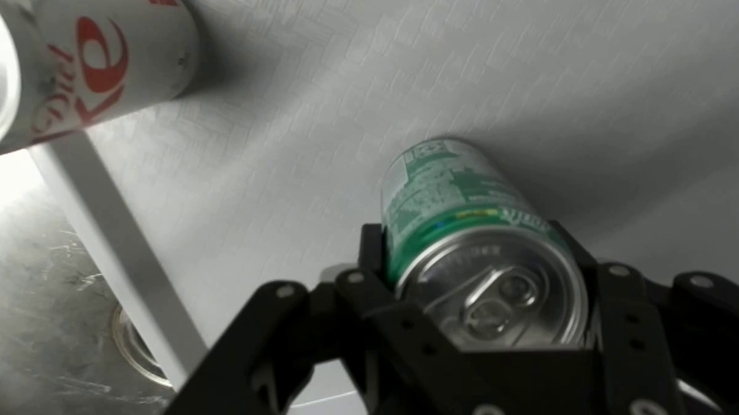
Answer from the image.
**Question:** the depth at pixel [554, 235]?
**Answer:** 13.0 cm

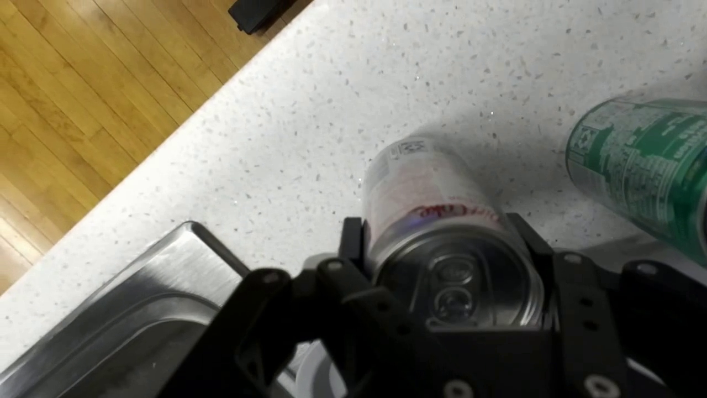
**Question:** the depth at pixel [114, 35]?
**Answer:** 109.4 cm

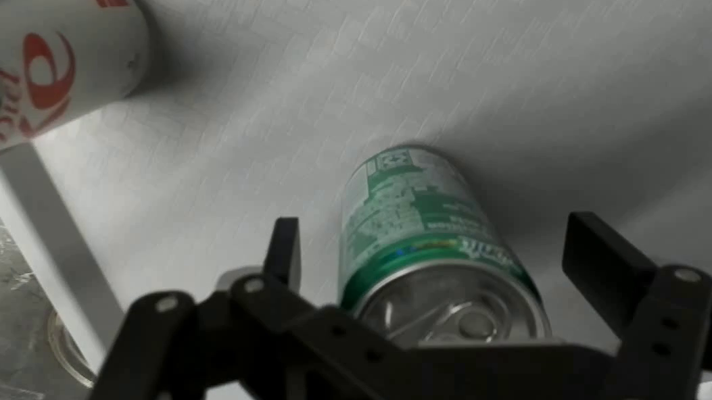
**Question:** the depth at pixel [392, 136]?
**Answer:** 21.6 cm

